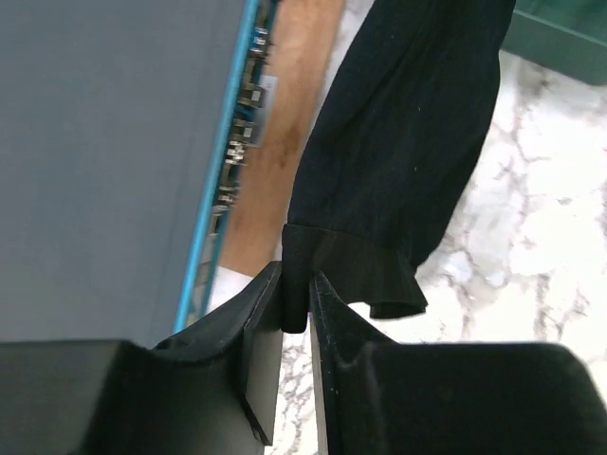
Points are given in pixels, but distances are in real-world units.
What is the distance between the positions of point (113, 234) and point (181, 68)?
11.4cm

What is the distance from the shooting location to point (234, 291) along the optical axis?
518mm

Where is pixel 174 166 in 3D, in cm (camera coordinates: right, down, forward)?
(-8.0, -4.0, 22.7)

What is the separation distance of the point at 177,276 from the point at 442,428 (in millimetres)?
226

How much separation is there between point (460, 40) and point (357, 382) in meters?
0.238

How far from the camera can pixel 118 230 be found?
241 mm

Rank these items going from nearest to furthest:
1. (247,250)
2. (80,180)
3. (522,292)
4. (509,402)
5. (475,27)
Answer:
(509,402)
(475,27)
(80,180)
(522,292)
(247,250)

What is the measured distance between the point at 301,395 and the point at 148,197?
1.160 ft

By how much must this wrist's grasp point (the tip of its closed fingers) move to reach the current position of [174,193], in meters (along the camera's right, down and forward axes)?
(-0.075, -0.042, 0.080)

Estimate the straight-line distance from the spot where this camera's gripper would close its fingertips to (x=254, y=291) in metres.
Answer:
0.041

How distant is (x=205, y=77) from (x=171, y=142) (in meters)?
0.044

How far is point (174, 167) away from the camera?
0.228 meters

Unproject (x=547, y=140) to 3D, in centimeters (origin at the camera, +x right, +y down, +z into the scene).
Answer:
(27.7, -10.5, 42.1)

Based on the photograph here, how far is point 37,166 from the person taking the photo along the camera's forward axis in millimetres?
248

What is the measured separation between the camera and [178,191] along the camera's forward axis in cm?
22.9

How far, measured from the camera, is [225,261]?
20.14 inches

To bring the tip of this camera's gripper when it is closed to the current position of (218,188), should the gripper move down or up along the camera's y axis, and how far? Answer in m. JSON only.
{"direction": "up", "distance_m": 0.046}

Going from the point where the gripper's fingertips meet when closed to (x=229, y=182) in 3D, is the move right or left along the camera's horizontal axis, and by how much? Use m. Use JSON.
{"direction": "left", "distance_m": 0.042}

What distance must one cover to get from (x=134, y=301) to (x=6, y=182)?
125 millimetres

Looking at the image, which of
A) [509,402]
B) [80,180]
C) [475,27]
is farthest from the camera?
[80,180]

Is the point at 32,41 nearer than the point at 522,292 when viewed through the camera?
Yes

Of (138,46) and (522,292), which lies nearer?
(138,46)

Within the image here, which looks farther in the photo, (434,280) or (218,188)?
(434,280)

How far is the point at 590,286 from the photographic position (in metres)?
0.399

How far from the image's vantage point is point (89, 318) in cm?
25.3

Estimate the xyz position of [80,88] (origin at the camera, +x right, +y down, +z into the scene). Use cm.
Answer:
(-14.4, -9.2, 23.5)

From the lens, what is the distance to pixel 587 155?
1.341 ft
